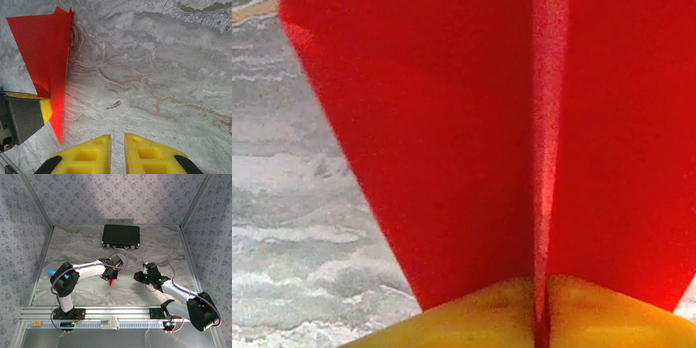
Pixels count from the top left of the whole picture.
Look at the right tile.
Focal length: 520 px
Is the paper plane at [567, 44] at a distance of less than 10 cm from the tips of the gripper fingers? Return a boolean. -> True
